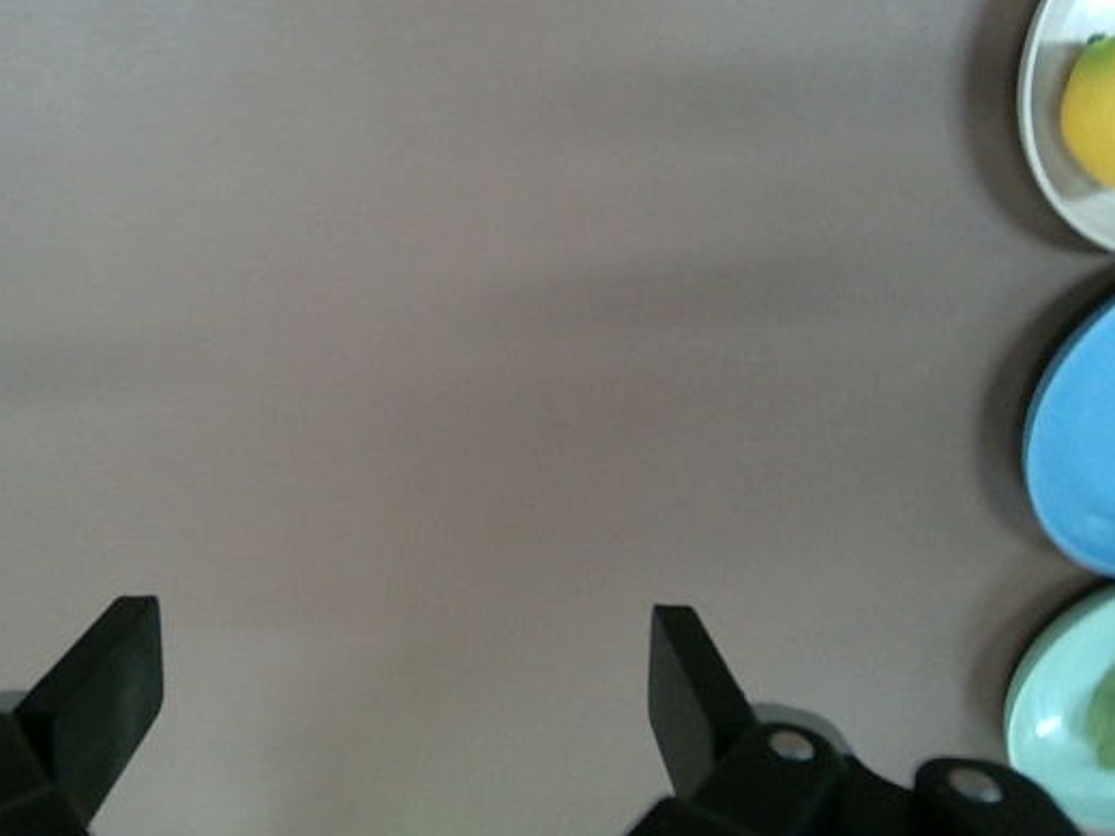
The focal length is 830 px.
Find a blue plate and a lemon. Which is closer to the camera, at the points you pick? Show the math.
Blue plate: at (1083, 412), depth ≈ 45.9 cm
Lemon: at (1103, 84), depth ≈ 37.0 cm
Compare the depths: 37.0 < 45.9
Closer to the camera: lemon
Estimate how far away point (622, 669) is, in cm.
51.5
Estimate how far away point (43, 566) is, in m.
0.473
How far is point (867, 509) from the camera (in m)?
0.484
